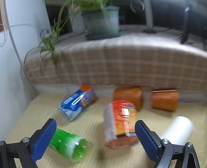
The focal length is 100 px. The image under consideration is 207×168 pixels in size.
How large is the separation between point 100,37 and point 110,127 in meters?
0.29

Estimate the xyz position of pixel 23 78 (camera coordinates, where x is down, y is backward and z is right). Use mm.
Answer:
(-36, -396, -408)

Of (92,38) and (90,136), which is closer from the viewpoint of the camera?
(90,136)

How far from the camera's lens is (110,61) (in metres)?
0.28

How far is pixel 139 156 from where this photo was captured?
18.1 centimetres

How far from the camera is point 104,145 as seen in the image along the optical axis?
221 mm

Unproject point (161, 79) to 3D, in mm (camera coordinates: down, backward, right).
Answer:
(-16, -271, 177)

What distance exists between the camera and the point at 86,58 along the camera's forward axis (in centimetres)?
29.3

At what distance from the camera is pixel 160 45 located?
22.5 cm

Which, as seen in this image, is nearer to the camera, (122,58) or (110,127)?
(110,127)

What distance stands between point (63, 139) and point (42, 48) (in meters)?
0.28

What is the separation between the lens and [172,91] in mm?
255

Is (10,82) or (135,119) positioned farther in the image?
(10,82)

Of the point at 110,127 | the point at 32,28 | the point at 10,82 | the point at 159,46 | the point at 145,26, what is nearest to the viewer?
the point at 110,127

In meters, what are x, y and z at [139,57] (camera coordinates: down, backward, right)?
(-0.072, -0.253, 0.097)

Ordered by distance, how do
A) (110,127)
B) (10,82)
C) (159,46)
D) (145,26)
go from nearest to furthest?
(110,127) < (159,46) < (10,82) < (145,26)

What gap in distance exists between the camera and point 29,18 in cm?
35.4

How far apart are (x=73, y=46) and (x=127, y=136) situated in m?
0.30

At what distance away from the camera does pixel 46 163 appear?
0.562 ft

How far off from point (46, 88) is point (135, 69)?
1.332 ft

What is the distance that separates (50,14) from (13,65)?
496 millimetres

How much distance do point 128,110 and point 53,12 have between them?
85.5cm

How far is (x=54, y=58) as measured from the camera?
1.015 ft
